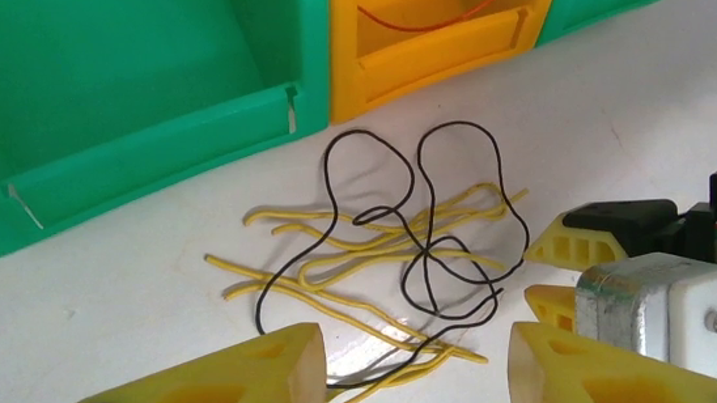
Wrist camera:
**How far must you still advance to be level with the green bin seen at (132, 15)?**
142 millimeters

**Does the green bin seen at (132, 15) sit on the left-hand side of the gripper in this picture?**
Yes

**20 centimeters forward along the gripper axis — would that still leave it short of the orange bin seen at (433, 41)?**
No

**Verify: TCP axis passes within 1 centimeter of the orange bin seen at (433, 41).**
No

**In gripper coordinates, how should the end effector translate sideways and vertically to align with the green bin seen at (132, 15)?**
114 millimeters to the left; 34 millimeters up

